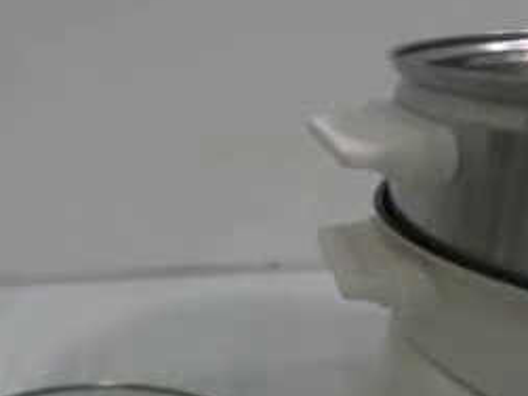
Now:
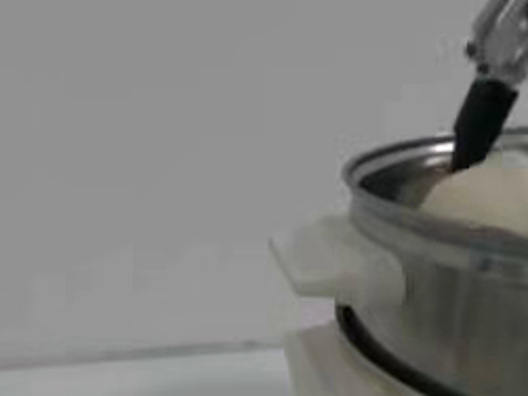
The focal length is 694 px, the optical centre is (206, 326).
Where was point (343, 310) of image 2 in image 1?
[384, 200]
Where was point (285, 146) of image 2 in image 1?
[317, 58]
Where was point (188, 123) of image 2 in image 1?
[218, 31]
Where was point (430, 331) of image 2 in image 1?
[480, 205]
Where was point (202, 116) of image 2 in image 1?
[234, 24]
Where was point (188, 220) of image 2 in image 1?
[215, 134]
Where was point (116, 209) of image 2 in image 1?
[142, 121]
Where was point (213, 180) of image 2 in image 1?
[242, 93]
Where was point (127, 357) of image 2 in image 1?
[148, 276]
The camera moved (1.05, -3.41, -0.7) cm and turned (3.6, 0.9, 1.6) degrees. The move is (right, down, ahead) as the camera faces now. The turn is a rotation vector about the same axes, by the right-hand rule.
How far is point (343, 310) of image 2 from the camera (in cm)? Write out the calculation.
Match in image 1: (384, 200)
Lens distortion: small
With the camera's turn undone = (384, 200) rotated by (-3.6, -0.9, -1.6) degrees = (368, 240)
Parallax in y = 240 − 310 = -70 px
Pixels from centre = 240 − 326 = -86 px
Depth = (focal length × move down − pixels from centre × move ahead) / parallax = (694 × (-3.41) − (-86) × (-0.7)) / (-70) = (-2366.54 − 60.2) / (-70) = -2426.74 / (-70) = 34.7 cm
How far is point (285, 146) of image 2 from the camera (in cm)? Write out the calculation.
Match in image 1: (317, 58)
Lens distortion: small
With the camera's turn undone = (317, 58) rotated by (-3.6, -0.9, -1.6) degrees = (297, 105)
Parallax in y = 105 − 146 = -41 px
Pixels from centre = 105 − 326 = -221 px
Depth = (focal length × move down − pixels from centre × move ahead) / parallax = (694 × (-3.41) − (-221) × (-0.7)) / (-41) = (-2366.54 − 154.7) / (-41) = -2521.24 / (-41) = 61.5 cm
